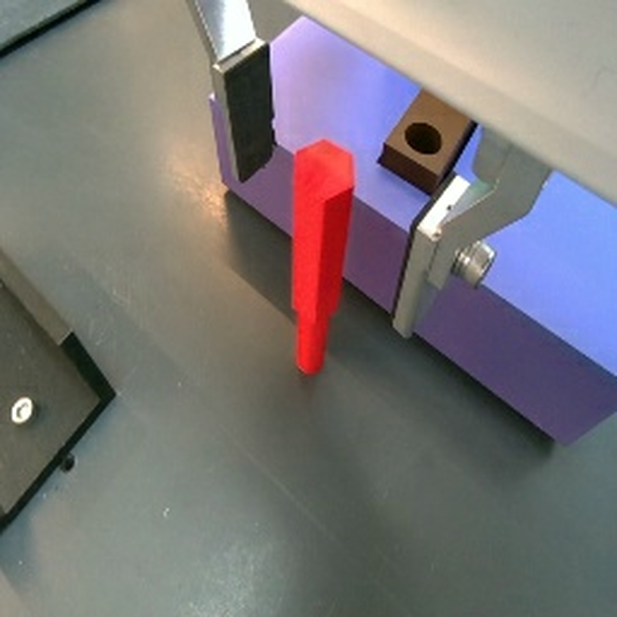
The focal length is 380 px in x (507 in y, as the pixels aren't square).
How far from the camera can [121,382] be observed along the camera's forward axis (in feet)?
0.644

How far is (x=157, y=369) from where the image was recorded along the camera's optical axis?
200 millimetres

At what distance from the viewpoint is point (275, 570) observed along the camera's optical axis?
6.38 inches

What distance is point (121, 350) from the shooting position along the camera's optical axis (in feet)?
0.669

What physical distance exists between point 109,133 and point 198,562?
0.237 m

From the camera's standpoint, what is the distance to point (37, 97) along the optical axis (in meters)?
0.294

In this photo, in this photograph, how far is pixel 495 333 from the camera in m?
0.173

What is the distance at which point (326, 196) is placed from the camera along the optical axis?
4.65 inches

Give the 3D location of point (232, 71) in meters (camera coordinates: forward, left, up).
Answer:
(0.141, 0.026, 0.067)

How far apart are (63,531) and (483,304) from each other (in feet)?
0.663

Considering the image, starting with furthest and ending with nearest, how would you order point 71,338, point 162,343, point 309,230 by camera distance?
point 162,343 → point 71,338 → point 309,230

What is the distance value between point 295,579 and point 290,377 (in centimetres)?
7.2

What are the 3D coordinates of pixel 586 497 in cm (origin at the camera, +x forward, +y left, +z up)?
(17.9, -13.7, -6.8)

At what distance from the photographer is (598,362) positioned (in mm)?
148

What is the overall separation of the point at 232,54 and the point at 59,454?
155 mm

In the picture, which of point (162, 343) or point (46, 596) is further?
point (162, 343)

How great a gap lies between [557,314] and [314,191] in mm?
114

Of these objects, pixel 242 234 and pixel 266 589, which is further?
pixel 242 234

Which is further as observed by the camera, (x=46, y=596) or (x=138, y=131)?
(x=138, y=131)

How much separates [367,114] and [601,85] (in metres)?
0.165

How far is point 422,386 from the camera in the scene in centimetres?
20.0

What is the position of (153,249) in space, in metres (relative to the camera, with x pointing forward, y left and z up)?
(0.234, 0.093, 0.028)

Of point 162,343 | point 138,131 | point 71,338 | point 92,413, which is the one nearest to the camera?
point 71,338
